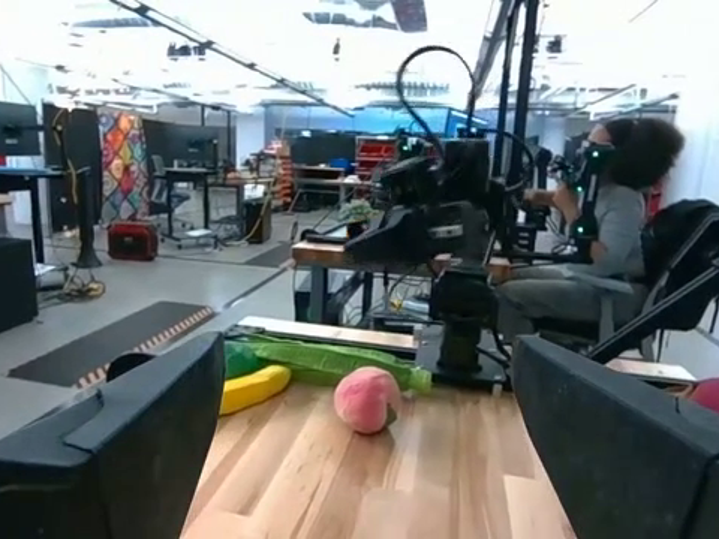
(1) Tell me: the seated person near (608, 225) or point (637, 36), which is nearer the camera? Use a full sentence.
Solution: From the camera's viewpoint, the closer of the seated person near (608, 225) and point (637, 36) is the seated person near (608, 225).
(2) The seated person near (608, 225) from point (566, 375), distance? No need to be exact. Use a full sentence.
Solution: The distance separating the seated person near (608, 225) and point (566, 375) is roughly 2.0 meters.
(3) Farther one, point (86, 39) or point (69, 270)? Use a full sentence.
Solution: Measured from the camera, the farther of point (86, 39) and point (69, 270) is point (86, 39).
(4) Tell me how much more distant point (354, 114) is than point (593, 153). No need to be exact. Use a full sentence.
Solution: Relative to the camera, point (354, 114) is deeper than point (593, 153) by 3.7 meters.
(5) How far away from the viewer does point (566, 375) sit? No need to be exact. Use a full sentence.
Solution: From the viewpoint of this photo, point (566, 375) is 0.1 meters away.
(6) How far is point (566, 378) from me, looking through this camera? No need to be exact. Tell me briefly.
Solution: The scene depth at point (566, 378) is 0.1 meters.
